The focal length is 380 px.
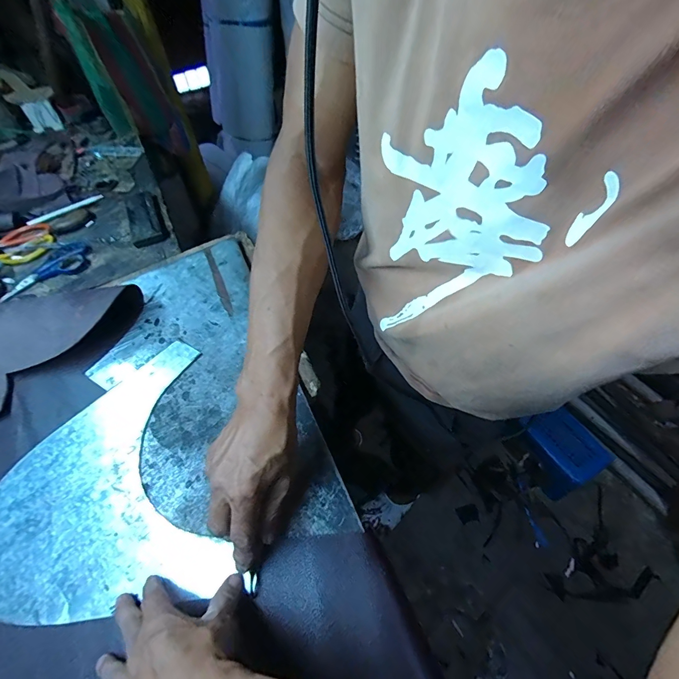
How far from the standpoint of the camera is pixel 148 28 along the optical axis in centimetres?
101.3

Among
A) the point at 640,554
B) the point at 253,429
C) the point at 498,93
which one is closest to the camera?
the point at 498,93

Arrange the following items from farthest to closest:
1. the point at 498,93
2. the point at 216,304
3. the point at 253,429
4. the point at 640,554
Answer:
the point at 640,554
the point at 216,304
the point at 253,429
the point at 498,93

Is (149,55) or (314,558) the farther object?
(149,55)

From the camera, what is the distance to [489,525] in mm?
1167

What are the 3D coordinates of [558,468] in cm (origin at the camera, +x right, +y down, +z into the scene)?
(71.1, 41.8, 122.8)

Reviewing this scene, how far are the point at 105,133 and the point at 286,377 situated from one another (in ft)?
3.090

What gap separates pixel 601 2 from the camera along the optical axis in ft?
0.421

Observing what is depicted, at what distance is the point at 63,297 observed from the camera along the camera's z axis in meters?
0.507

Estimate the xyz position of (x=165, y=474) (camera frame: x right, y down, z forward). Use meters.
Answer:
(-0.191, 0.149, 0.415)

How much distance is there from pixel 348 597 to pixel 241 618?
3.78 inches

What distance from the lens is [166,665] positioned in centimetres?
24.7

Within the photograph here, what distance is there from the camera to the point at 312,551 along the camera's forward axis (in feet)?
1.191

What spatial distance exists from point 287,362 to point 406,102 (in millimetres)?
219

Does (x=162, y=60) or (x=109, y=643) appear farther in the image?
(x=162, y=60)

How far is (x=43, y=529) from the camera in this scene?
0.390 meters

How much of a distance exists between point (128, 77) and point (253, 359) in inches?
37.44

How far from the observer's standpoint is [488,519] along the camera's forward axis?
3.856 feet

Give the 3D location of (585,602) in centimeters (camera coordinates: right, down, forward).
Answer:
(67.8, 72.5, 103.9)

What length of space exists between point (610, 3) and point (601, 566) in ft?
4.626

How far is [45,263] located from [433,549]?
1.185m

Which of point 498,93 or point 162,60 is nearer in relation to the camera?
point 498,93

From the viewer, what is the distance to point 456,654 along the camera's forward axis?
97.4 centimetres
